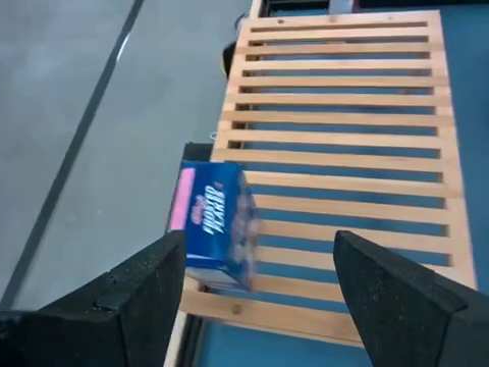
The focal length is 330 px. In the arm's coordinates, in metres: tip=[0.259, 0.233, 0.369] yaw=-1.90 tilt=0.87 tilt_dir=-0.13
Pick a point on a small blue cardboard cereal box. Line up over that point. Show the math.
Small blue cardboard cereal box: pixel (213, 208)
Going straight down, the gripper lands at: (299, 319)
Error right in the image ≈ -0.041 m
Error up in the image ≈ 0.054 m
Image right, in the arm's axes = (cos(yaw), sin(yaw)) = (cos(-1.90), sin(-1.90)) = (-0.323, -0.946)
Image up, in the arm's axes = (-sin(yaw), cos(yaw)) = (0.946, -0.323)
Move = error right · image right + error up · image up = -0.041 · (-0.323, -0.946) + 0.054 · (0.946, -0.323) = (0.064, 0.021) m
Goal = tip + move = (0.259, 0.233) + (0.064, 0.021) = (0.323, 0.254) m
Length of the move = √(0.064² + 0.021²) = 0.067 m
Lined up before moving (within 0.02 m)? 0.067 ≥ 0.02, so no
